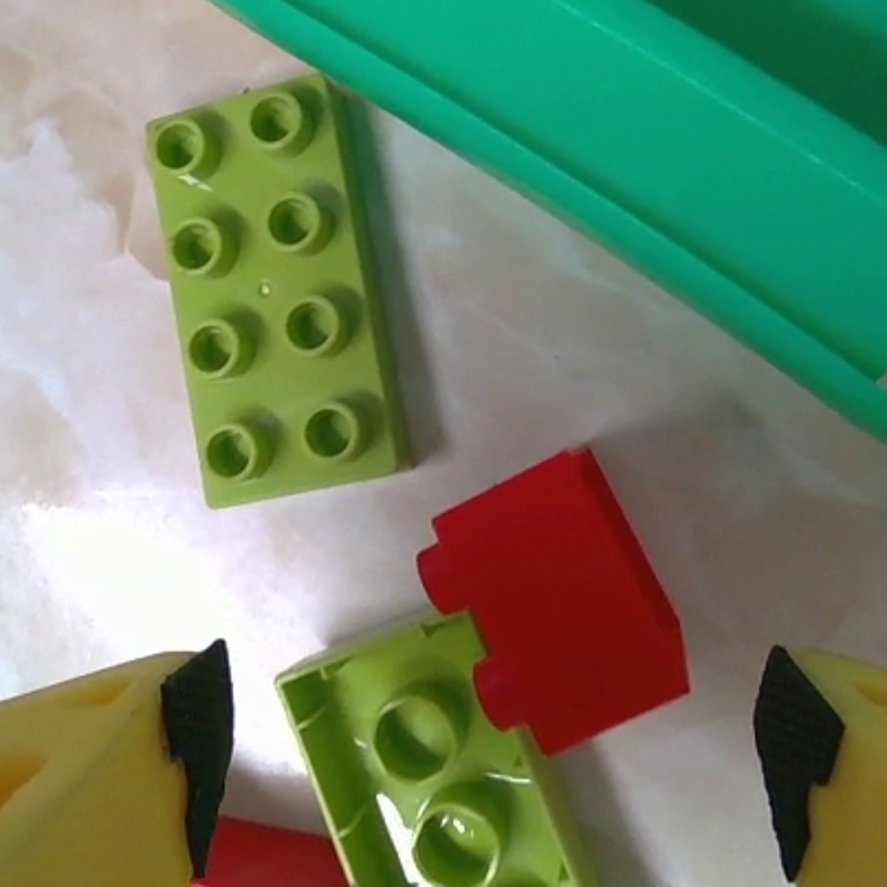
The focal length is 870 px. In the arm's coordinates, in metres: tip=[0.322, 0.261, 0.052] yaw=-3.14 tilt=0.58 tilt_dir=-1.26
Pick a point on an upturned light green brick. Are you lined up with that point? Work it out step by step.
Upturned light green brick: at (432, 778)
Where the gripper would land: (509, 669)
Error right in the image: about -0.014 m
Error up in the image: about -0.020 m
Image right, in the arm's axes = (cos(yaw), sin(yaw)) = (cos(-3.14), sin(-3.14)) = (-1.000, -0.002)
Image up, in the arm's axes = (-sin(yaw), cos(yaw)) = (0.002, -1.000)
Move = error right * image right + error up * image up = -0.014 * (-1.000, -0.002) + (-0.020) * (0.002, -1.000) = (0.014, 0.020) m
Target = tip + move = (0.322, 0.261) + (0.014, 0.020) = (0.336, 0.281) m
Length of the move = sqrt(0.014^2 + 0.020^2) = 0.024 m
Lined up (within 0.02 m)? 0.024 >= 0.02, so no
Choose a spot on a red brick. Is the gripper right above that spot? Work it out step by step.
Red brick: at (557, 597)
Where the gripper would land: (509, 669)
Error right in the image: about 0.006 m
Error up in the image: about 0.009 m
Image right, in the arm's axes = (cos(yaw), sin(yaw)) = (cos(-3.14), sin(-3.14)) = (-1.000, -0.002)
Image up, in the arm's axes = (-sin(yaw), cos(yaw)) = (0.002, -1.000)
Move = error right * image right + error up * image up = 0.006 * (-1.000, -0.002) + 0.009 * (0.002, -1.000) = (-0.006, -0.009) m
Target = tip + move = (0.322, 0.261) + (-0.006, -0.009) = (0.316, 0.252) m
Length of the move = sqrt((-0.006)^2 + (-0.009)^2) = 0.011 m
Lined up (within 0.02 m)? 0.011 < 0.02, so yes
